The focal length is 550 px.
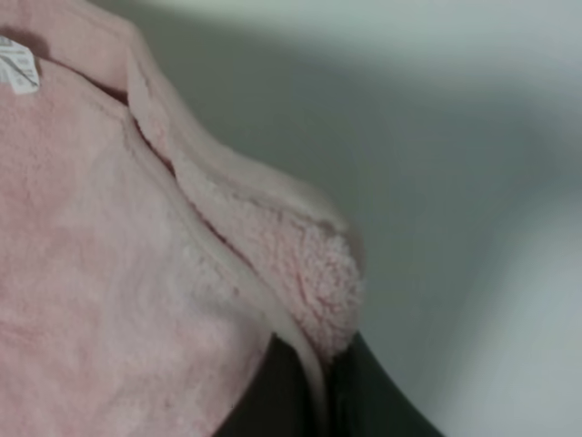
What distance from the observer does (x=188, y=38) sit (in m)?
0.27

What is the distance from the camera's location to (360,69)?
27.9 cm

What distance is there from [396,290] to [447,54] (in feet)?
0.41

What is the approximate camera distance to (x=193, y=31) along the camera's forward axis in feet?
0.89

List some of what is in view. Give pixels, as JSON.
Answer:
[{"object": "white tag", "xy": [18, 64]}]

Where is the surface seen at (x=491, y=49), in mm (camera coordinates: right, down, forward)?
(101, -87, 285)

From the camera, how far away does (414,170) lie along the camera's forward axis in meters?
0.29

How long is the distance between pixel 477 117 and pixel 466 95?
0.01 meters

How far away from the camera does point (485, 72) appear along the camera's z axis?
28.3 cm

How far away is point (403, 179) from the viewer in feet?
0.95

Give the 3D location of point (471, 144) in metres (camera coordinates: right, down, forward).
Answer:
(0.093, -0.039, 0.289)

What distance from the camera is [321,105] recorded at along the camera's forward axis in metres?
0.28

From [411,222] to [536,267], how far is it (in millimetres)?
73

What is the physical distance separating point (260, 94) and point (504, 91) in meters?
0.12

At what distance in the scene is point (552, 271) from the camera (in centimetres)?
30.2
